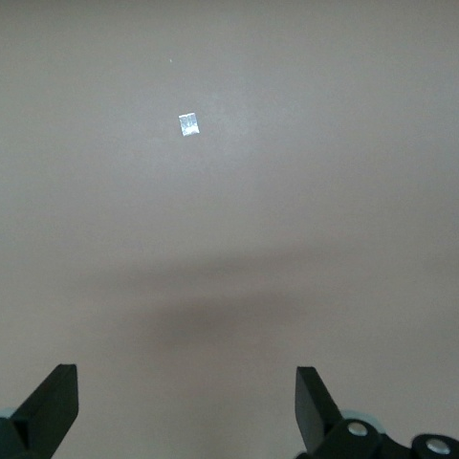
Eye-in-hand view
**Give the sideways, vertical and forward/back distances from the fingertips to the small pale scrap. Report lengths in inches. A rough figure will do.**
The move is 1 inch to the left, 8 inches up and 16 inches forward.

